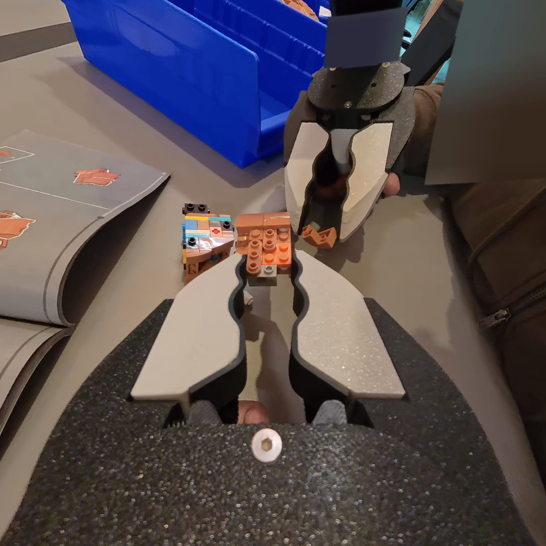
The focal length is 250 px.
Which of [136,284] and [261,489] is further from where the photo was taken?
[136,284]

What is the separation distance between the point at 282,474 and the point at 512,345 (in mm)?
267

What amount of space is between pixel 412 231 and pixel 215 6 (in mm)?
430

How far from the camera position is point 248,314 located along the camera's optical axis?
18.1 cm

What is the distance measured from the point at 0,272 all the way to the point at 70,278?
0.04 metres

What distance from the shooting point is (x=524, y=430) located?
0.19m

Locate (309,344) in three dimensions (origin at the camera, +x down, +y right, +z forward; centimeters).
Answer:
(2.2, 1.1, 7.6)

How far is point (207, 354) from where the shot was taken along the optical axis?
7.3 cm

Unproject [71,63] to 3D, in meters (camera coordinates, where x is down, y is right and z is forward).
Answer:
(-0.257, -0.248, 0.308)

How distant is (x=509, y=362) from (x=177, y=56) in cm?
39.8

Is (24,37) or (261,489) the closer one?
(261,489)

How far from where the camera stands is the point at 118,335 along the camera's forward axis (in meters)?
0.15

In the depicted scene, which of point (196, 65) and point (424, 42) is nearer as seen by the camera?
point (196, 65)

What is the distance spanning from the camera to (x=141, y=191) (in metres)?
0.20

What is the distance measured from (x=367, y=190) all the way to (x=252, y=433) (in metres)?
0.17

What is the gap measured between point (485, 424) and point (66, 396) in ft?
0.88

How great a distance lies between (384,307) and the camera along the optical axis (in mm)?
218

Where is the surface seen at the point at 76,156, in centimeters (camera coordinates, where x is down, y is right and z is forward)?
(-10.1, -17.1, 21.6)

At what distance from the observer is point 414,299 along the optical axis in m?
0.23

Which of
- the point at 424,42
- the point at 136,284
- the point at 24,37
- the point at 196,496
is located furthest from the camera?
the point at 424,42

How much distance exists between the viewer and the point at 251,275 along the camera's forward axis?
0.13m

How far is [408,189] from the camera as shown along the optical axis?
1.146 ft

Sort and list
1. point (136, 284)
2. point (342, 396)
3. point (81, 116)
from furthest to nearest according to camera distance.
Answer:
1. point (81, 116)
2. point (136, 284)
3. point (342, 396)
